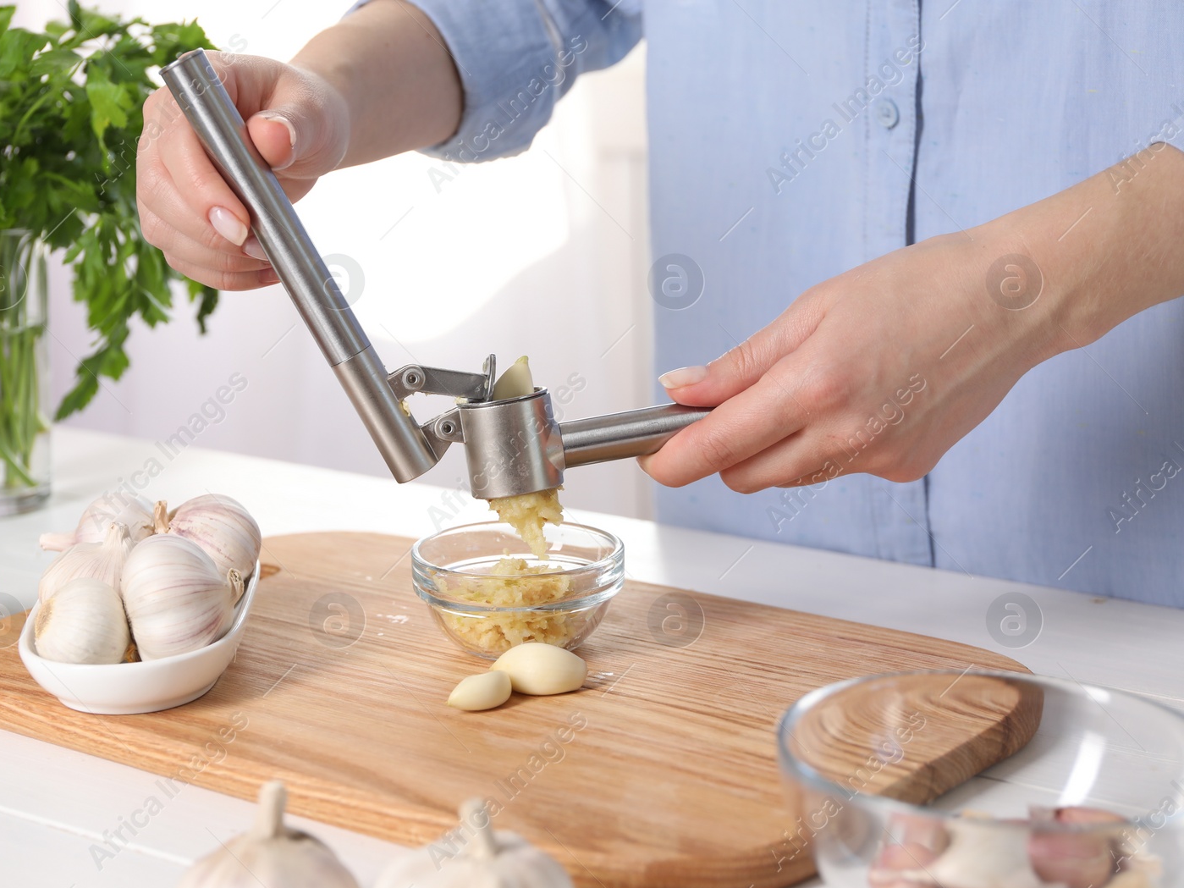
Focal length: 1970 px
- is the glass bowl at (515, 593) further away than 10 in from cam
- yep
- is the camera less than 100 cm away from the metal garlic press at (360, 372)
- yep
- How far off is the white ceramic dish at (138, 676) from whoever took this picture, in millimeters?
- 636 mm
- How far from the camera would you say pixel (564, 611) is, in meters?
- 0.683 m
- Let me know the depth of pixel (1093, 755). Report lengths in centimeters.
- 57.5 cm
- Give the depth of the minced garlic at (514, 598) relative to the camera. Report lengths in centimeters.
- 68.6 cm
